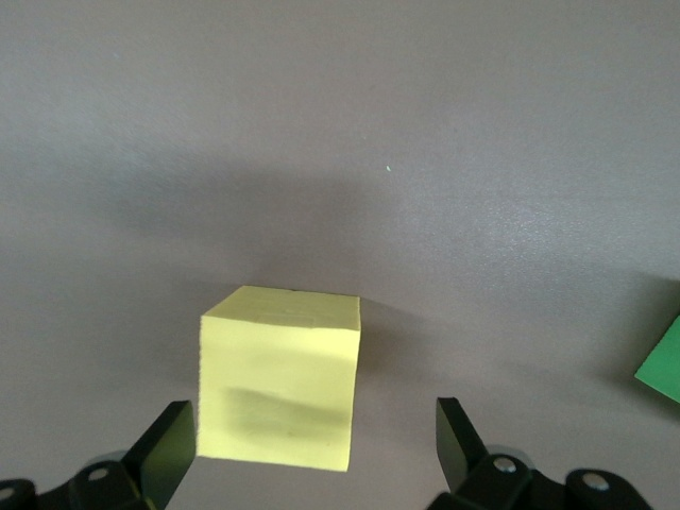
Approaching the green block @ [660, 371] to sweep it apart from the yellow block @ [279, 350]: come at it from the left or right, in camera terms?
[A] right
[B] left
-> B
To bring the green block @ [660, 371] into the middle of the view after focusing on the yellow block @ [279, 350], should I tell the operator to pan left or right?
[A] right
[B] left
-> A
